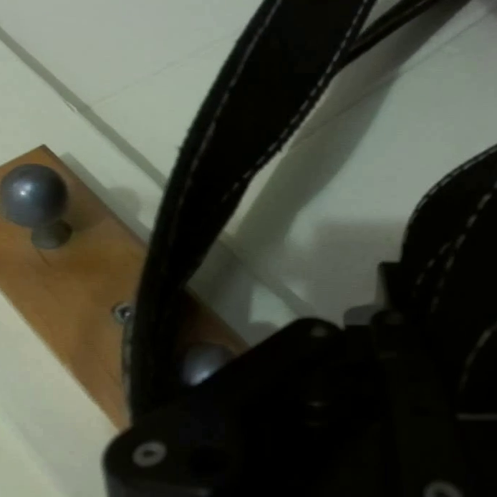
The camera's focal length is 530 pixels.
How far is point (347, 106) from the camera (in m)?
0.279
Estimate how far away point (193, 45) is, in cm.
29.4
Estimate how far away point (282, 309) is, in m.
0.195
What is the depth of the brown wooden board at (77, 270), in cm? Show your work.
Physical size ≈ 4.4 cm
Edge pixels: (23, 318), (128, 228)
Size in the image = √((128 - 23)² + (318 - 228)²) = 138 px
Distance = focal length · physical size / size in the image = 530 · 4.4 / 138 = 16.9 cm
